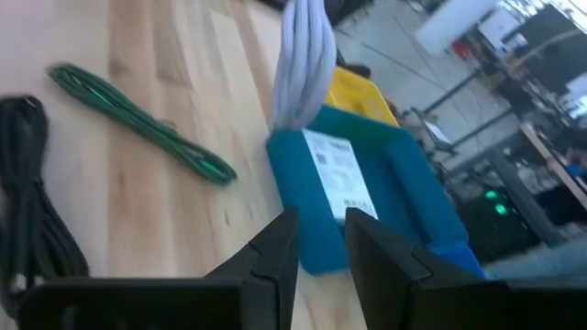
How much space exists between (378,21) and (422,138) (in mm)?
2270

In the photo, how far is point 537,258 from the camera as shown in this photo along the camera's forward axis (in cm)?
255.7

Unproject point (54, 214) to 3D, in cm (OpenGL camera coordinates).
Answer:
(-14.7, -2.9, -18.1)

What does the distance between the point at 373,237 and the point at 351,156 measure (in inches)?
12.36

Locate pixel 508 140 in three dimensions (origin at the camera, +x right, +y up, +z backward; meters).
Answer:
(1.914, 0.238, -2.633)

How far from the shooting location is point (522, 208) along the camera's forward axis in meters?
2.303

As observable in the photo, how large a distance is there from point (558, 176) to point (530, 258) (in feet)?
2.483

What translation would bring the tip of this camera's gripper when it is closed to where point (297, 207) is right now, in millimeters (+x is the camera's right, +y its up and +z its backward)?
(-7, -21, -186)

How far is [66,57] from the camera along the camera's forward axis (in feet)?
0.857

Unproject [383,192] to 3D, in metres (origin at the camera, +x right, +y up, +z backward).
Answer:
(0.136, -0.039, -0.451)

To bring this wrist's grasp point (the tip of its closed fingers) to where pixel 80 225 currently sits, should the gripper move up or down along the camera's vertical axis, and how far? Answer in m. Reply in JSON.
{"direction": "down", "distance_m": 0.021}

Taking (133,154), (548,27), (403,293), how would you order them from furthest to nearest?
(548,27) > (133,154) > (403,293)

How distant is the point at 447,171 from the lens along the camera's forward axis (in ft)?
9.713

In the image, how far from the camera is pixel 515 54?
266.5 centimetres

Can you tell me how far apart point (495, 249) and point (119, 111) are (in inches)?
110.12

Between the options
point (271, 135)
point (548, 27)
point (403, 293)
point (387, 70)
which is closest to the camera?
point (403, 293)

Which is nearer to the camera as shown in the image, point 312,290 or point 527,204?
point 312,290

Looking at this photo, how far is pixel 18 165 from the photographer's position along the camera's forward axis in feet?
0.596

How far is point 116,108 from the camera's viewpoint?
0.253 meters

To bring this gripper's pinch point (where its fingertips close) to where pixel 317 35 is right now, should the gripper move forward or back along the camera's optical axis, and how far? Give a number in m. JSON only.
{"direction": "forward", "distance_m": 0.108}

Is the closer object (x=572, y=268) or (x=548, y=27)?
(x=572, y=268)

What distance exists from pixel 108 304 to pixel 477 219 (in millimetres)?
2904

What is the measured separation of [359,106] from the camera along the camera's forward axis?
53.4 centimetres

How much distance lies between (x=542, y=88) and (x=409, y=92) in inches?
52.54

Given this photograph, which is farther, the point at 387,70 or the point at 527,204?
the point at 387,70

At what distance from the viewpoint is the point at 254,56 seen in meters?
0.451

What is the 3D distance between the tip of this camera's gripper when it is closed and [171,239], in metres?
0.165
